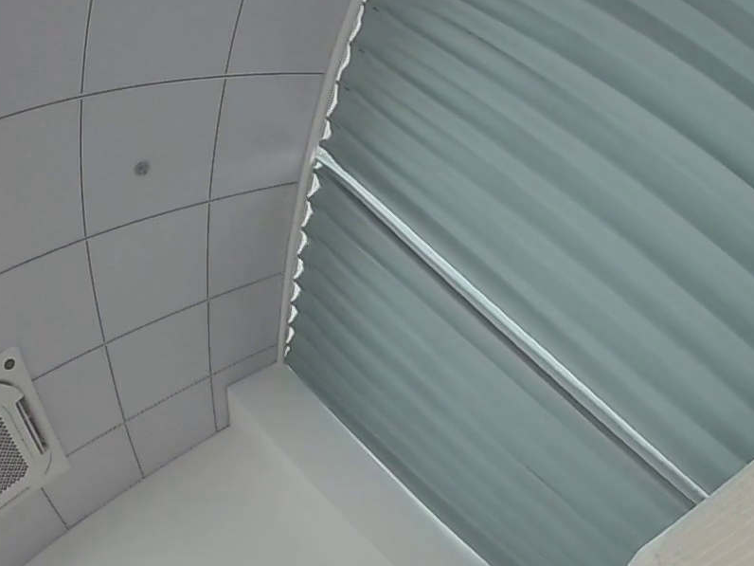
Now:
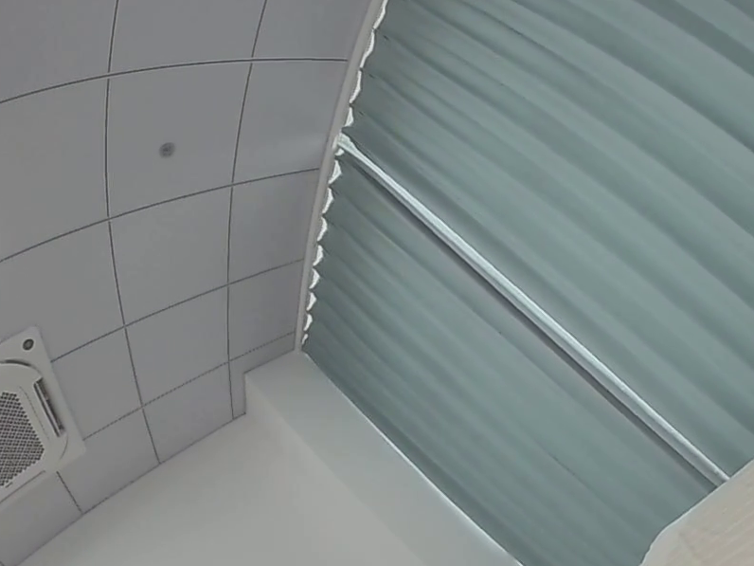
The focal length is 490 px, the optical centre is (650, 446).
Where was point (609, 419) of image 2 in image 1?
[587, 436]
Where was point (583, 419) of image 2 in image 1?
[561, 435]
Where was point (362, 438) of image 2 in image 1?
[344, 451]
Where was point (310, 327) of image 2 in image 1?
[291, 340]
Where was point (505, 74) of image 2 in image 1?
[479, 88]
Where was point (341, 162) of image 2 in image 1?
[319, 176]
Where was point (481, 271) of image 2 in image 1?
[458, 287]
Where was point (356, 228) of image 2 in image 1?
[335, 243]
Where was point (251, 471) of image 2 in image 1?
[234, 485]
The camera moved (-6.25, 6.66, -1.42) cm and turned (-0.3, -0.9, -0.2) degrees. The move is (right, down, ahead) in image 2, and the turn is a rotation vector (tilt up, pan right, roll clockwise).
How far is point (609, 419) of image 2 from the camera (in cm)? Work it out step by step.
Match in image 1: (587, 436)
Lens distortion: small
With the camera's turn undone = (587, 436) rotated by (0.3, 0.9, 0.2) degrees = (595, 433)
Shift in x = 595 - 609 = -14 px
Pixels from centre = 595 - 650 = -55 px
Depth = (focal length * move right - pixels from centre * move ahead) / shift = (490 * (-6.25) - (-55) * (-1.42)) / (-14) = (-3062.5 - 78.1) / (-14) = -3140.6 / (-14) = 224.3 cm
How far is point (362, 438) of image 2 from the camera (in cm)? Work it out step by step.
Match in image 1: (344, 451)
Lens distortion: too large to triangulate
Estimated depth ≈ 295.7 cm
